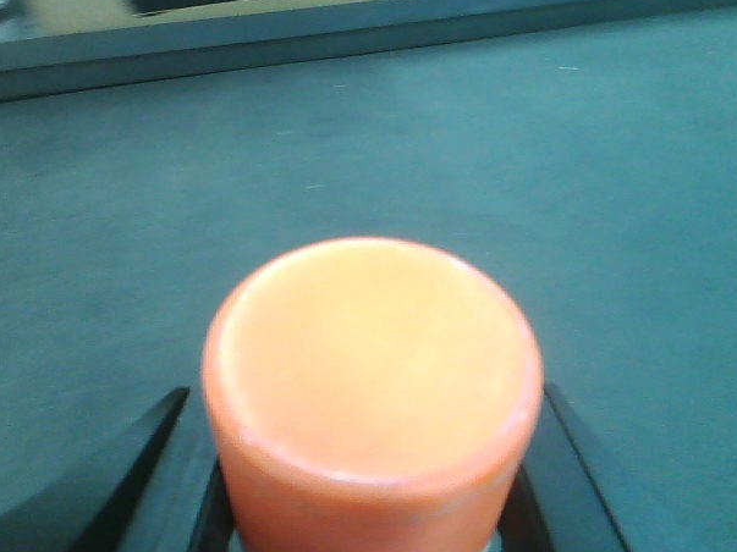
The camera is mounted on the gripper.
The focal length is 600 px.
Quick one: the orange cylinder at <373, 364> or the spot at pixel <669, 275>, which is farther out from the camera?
The spot at pixel <669, 275>.
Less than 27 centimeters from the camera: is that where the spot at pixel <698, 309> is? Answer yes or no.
No.
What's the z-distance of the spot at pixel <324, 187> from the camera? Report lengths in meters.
0.664 meters.
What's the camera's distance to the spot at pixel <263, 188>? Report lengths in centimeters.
66.5 centimeters.
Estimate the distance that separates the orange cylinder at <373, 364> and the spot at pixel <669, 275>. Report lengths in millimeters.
547 millimeters.
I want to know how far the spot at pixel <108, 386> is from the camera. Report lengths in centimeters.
49.5 centimeters.
